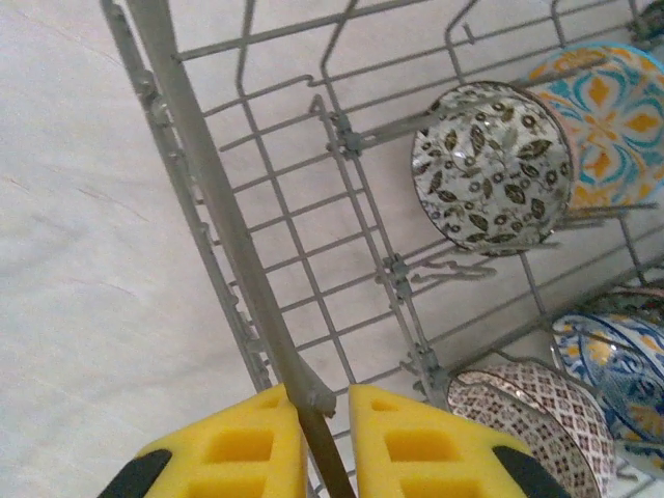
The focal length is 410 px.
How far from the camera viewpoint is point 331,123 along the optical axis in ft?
1.08

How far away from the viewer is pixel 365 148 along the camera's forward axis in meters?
0.33

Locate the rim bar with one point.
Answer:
(213,197)

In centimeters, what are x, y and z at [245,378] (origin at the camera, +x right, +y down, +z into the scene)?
(-6.1, 9.6, 30.7)

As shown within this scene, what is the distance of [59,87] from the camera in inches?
11.34

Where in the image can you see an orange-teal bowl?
(607,109)

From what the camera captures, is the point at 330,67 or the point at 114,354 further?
the point at 330,67

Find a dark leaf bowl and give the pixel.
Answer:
(494, 166)

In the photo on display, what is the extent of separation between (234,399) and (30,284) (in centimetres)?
16.4

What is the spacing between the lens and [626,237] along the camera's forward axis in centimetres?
38.7

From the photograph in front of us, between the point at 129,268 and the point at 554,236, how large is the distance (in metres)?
0.37

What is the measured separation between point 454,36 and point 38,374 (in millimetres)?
428

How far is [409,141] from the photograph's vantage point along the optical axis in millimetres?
349

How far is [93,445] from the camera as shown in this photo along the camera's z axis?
11.04 inches

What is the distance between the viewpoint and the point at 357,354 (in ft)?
1.08

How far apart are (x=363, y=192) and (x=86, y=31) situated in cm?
23.8

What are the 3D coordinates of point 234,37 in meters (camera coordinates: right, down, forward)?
(-0.072, -0.168, 0.320)

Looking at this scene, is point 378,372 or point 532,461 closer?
point 532,461

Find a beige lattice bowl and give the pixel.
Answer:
(540, 415)

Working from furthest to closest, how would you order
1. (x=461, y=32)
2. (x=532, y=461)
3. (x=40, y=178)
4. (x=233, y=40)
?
(x=461, y=32), (x=233, y=40), (x=40, y=178), (x=532, y=461)

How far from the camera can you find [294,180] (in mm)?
324
